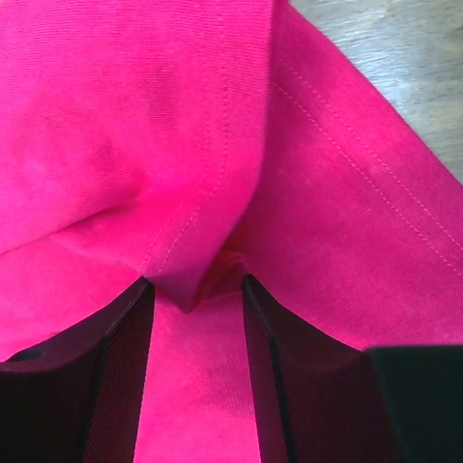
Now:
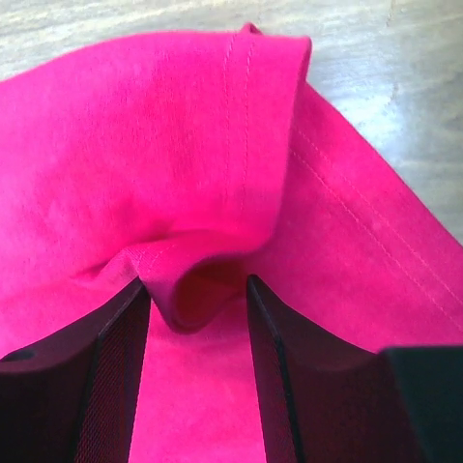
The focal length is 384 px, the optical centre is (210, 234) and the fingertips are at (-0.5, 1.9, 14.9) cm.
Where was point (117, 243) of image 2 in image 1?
[97, 194]
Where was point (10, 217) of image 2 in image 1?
out of view
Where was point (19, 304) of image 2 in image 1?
[3, 265]
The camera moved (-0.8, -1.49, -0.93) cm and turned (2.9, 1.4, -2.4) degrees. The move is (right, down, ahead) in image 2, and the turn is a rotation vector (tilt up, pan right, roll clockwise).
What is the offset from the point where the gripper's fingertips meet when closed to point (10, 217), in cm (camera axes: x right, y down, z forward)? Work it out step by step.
Same point in image 1: out of view, so can't triangulate
Depth by eye ≈ 14.7 cm
Right of the camera ≈ -7.8 cm
Down from the camera ≈ -0.7 cm
Offset = (right, down, depth) - fingertips = (-7.8, -0.7, 14.7) - (-0.5, 1.9, 14.9) = (-7.3, -2.6, -0.2) cm
Would closing now pinch that exact spot? no
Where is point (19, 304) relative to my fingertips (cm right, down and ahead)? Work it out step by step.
Same point in image 1: (3, 265)
Lens distortion: small
With the camera's turn undone = (3, 265) rotated by (-2.9, -1.4, 2.4) degrees = (-12, 276)
Parallax in x = -12 - 19 = -31 px
Pixels from centre = -12 - 210 = -222 px
Depth = (focal length · move right - pixels from centre · move ahead) / parallax = (384 · (-0.8) - (-222) · (-0.93)) / (-31) = (-307.2 - 206.46) / (-31) = -513.66 / (-31) = 16.6 cm
Right of the camera = (x - centre x) · depth / focal length = (19 - 210) · 16.6 / 384 = -8.3 cm
Down from the camera = (y - centre y) · depth / focal length = (304 - 234) · 16.6 / 384 = 3.0 cm
Offset = (right, down, depth) - fingertips = (-8.3, 3.0, 16.6) - (-0.5, 1.9, 14.9) = (-7.8, 1.1, 1.7) cm
Would closing now pinch that exact spot? no
